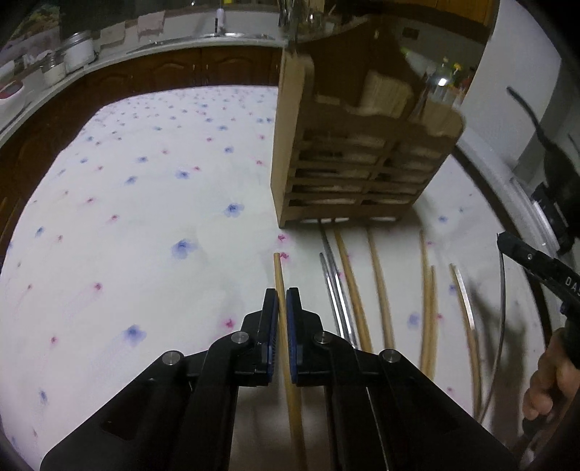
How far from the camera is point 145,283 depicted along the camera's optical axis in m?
0.147

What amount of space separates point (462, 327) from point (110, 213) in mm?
373

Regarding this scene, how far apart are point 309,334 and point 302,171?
4.23 inches

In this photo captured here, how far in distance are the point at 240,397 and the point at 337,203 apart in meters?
0.164

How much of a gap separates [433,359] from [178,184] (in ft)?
0.961

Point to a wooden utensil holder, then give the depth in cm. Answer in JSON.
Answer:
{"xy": [344, 163], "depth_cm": 14.5}

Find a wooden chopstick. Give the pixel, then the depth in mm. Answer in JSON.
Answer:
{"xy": [278, 268], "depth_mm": 166}

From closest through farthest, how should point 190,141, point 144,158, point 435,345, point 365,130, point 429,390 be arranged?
point 429,390, point 365,130, point 435,345, point 144,158, point 190,141

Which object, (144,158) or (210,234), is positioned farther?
(144,158)

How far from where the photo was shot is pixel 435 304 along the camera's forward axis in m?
0.169

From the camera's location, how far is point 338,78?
13.9 centimetres

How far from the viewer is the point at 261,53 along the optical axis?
2.691 ft

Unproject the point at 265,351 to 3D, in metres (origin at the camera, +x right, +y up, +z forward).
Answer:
(-0.005, -0.039, 0.070)

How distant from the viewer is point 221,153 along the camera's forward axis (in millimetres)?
244

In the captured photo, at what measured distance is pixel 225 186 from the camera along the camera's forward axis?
0.214 metres

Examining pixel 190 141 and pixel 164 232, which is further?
pixel 190 141

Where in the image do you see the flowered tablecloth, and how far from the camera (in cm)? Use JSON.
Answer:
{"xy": [145, 217], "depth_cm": 18.0}

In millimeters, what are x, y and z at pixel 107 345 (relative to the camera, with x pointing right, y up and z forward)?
(-126, -78, 113)

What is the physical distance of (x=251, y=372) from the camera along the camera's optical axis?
0.202 feet

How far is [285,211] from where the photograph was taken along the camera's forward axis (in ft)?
0.588
